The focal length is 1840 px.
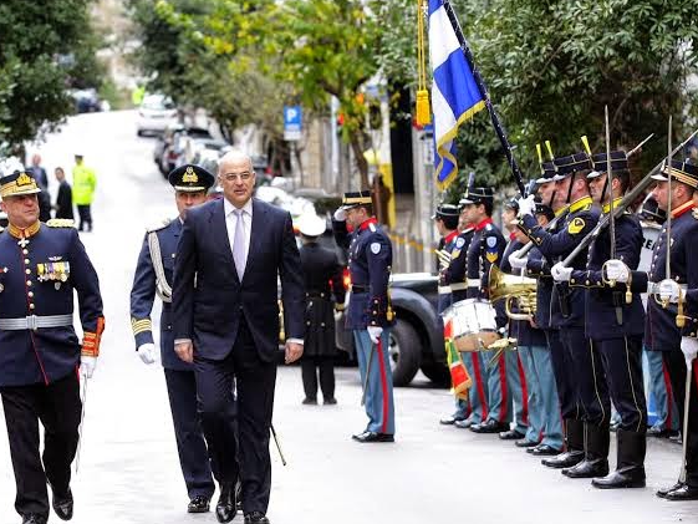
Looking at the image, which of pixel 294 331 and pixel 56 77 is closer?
pixel 294 331

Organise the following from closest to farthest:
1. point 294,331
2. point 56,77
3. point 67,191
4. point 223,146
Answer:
point 294,331 < point 56,77 < point 67,191 < point 223,146

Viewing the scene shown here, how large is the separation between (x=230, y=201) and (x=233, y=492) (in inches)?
70.4

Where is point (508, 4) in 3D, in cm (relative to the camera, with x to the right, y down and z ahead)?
(157, -254, 1816)

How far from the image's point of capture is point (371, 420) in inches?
625

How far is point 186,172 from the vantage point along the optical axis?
11.9 m

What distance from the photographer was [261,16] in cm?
3570

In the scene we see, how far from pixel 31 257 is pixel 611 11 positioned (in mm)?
7300

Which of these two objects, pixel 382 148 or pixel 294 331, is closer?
pixel 294 331

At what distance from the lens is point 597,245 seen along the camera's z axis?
1273 cm

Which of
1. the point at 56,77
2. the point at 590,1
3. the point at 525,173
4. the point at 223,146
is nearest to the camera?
the point at 590,1

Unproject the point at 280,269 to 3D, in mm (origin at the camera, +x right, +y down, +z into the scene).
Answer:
(-412, 45, 11085)

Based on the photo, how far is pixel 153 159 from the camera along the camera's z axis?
7238 centimetres

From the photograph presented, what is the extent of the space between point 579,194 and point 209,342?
11.5 ft

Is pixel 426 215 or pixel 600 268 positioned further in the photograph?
pixel 426 215

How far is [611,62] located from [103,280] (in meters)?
19.3

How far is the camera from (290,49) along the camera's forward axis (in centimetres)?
3550

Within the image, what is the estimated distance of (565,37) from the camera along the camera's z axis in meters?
17.5

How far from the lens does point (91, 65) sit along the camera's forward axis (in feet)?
119

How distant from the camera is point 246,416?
10946mm

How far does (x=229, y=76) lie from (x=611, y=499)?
40.3 meters

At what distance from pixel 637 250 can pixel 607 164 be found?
0.66m

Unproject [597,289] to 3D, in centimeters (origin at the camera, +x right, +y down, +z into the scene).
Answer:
(169, 19, 1248)
